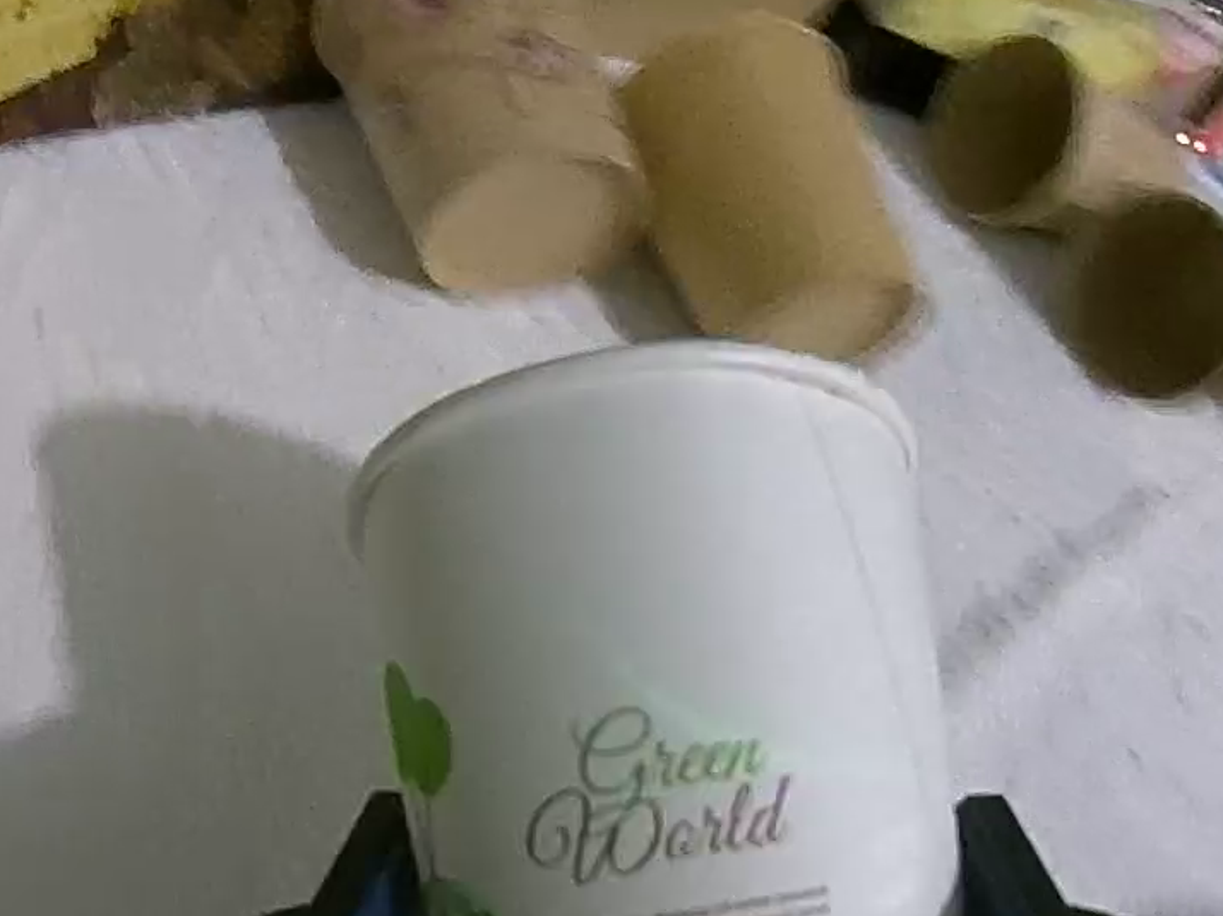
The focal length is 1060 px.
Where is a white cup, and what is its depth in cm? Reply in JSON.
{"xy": [641, 569], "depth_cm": 9.2}
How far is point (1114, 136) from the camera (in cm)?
33.1
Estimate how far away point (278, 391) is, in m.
0.22
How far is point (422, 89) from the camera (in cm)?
22.1
